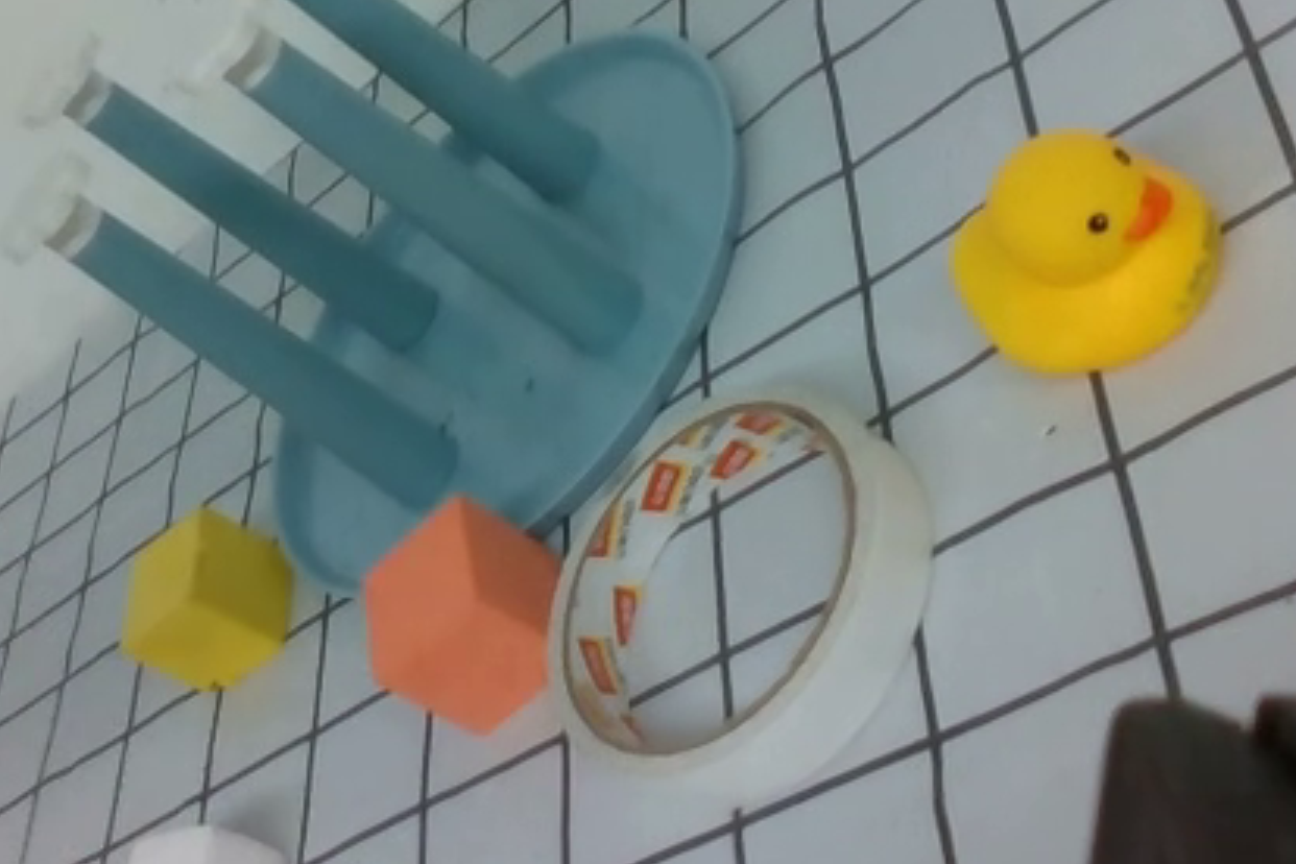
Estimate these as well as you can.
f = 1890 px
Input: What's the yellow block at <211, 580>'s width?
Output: 4.7 cm
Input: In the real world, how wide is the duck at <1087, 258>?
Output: 4.0 cm
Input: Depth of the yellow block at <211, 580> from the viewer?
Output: 49.4 cm
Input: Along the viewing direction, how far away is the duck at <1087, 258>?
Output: 32.5 cm
